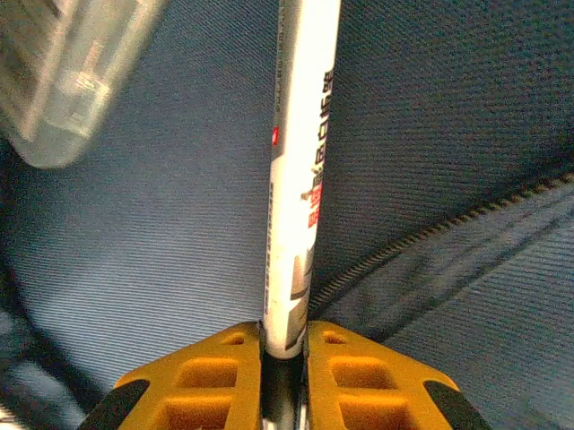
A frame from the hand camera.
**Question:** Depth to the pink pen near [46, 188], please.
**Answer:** I don't see the pink pen anywhere in the frame.

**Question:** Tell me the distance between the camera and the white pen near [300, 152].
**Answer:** 0.062 m

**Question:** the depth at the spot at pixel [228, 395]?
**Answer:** 0.060 m

